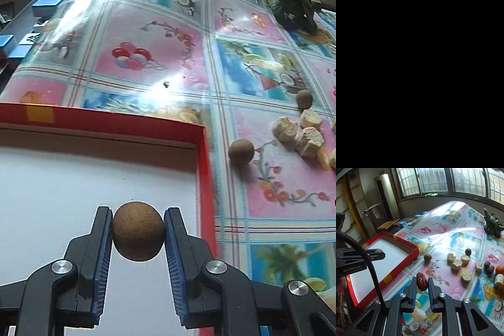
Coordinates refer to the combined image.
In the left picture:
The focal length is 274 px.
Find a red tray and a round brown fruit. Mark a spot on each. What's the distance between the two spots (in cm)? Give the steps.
Red tray: pixel (69, 116), depth ≈ 21.9 cm
Round brown fruit: pixel (138, 231), depth ≈ 10.7 cm
Offset across the image ≈ 8.3 cm
Depth offset = 21.9 - 10.7 = 11.2 cm
Distance = √(offset across the image² + depth offset²) = √(8.3² + 11.2²) = 13.9 cm
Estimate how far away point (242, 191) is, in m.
0.212
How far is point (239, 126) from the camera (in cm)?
25.6
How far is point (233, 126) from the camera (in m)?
0.255
